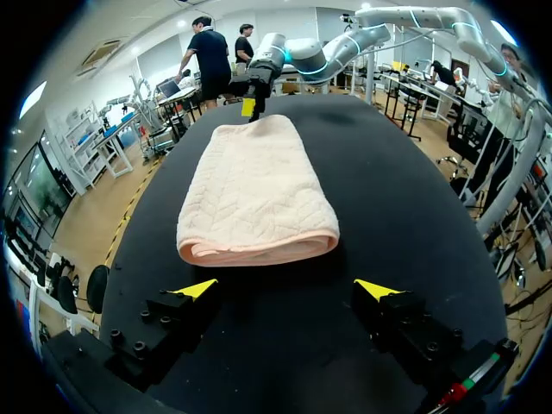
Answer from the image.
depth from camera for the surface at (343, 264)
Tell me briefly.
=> Roughly 199 millimetres from the viewpoint.
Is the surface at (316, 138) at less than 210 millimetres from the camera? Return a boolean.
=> false
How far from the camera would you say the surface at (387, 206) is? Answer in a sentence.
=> It's 247 millimetres away.
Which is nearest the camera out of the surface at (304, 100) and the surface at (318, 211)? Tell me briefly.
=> The surface at (318, 211).
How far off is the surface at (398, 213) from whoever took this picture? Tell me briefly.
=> Maybe 236 millimetres.
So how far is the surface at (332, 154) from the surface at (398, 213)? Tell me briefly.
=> Somewhere around 172 millimetres.
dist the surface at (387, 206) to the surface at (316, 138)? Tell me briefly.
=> About 227 millimetres.
